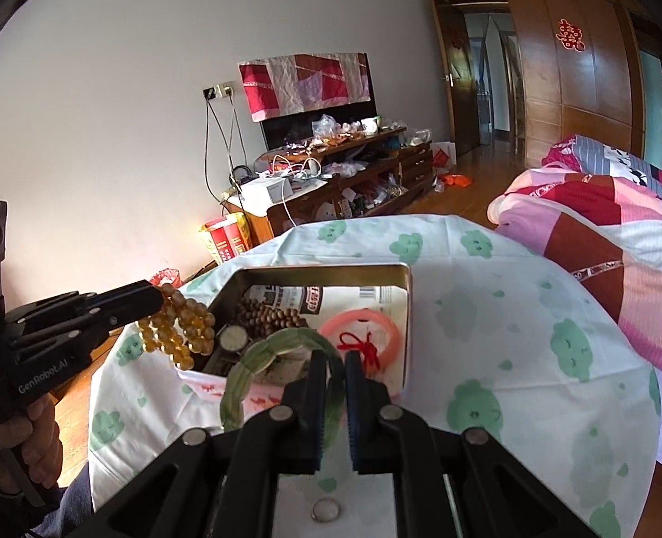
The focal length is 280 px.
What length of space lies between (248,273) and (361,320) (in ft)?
0.47

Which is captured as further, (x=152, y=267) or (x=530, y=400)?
(x=152, y=267)

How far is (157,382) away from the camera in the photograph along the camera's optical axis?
0.24 meters

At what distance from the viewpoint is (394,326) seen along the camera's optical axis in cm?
25.3

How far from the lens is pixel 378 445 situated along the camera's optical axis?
0.210 ft

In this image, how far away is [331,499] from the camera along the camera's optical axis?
5.56 inches

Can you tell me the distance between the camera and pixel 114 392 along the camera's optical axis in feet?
0.72

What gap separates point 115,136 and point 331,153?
3.693 ft

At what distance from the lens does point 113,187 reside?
1054 millimetres

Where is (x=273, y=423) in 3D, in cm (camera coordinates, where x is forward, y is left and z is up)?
(6.8, 1.6, -4.3)

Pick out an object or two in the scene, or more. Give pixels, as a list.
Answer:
- amber bead bracelet (177, 325)
- green jade bangle (266, 364)

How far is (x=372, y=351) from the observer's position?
22.1cm

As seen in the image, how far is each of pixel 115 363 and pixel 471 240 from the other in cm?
48.0

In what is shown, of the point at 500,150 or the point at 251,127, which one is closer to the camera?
the point at 251,127

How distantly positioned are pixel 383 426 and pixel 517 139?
4.66m

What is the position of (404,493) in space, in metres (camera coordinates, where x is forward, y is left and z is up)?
(0.044, -0.016, -0.047)

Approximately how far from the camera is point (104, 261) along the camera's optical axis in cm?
112.6

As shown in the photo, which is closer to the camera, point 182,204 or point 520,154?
point 182,204
